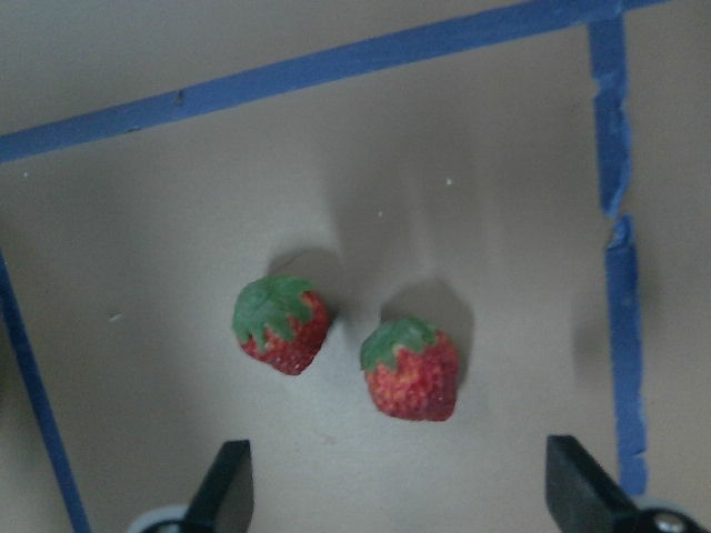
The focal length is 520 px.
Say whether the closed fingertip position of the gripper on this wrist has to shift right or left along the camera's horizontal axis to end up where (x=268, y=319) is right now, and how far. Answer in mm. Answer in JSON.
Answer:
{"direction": "left", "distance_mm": 40}

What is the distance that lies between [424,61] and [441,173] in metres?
0.04

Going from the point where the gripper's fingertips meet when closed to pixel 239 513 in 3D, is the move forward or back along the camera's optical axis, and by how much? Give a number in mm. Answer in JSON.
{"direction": "back", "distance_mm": 28}

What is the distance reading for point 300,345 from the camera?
0.557ft

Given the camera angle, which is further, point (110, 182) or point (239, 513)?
point (110, 182)

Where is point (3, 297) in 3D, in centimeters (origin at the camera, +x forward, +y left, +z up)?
(21.4, 14.7, -1.2)

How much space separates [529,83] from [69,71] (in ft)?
0.52

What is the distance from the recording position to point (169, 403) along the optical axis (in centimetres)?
21.2

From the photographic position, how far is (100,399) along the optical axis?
219mm

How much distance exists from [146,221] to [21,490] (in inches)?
6.01

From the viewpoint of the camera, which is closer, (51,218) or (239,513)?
(239,513)

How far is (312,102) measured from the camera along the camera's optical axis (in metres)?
0.17

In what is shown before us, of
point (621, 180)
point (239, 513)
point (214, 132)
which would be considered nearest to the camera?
point (239, 513)

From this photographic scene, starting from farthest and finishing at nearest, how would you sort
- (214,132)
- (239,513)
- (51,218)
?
(51,218) > (214,132) > (239,513)

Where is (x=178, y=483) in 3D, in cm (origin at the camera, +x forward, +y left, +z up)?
(22.2, 7.7, -9.3)

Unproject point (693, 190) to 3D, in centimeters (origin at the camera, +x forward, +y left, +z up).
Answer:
(15.6, -10.2, 2.4)

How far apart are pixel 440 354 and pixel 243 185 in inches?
3.53

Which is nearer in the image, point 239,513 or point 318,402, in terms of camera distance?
point 239,513

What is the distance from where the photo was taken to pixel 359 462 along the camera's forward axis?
0.20 meters

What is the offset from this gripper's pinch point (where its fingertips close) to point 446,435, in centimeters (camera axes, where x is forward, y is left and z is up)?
(3.2, -2.1, -0.5)

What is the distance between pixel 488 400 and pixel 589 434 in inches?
1.44

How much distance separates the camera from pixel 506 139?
163mm

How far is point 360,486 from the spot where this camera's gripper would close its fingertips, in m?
0.05

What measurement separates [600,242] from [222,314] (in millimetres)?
136

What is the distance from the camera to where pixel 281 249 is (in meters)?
0.19

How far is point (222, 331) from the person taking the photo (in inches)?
7.85

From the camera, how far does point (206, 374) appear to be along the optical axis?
0.674 ft
